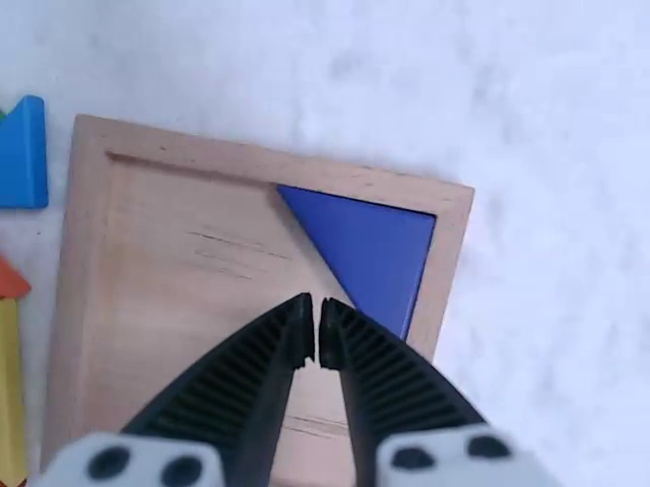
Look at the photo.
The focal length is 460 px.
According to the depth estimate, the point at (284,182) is 137 millimetres from the camera.
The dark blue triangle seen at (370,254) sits 140 millimetres from the camera.
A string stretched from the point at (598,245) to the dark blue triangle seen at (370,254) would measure 72 millimetres.
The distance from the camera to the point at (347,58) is 136 millimetres.
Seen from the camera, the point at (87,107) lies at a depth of 141 millimetres.
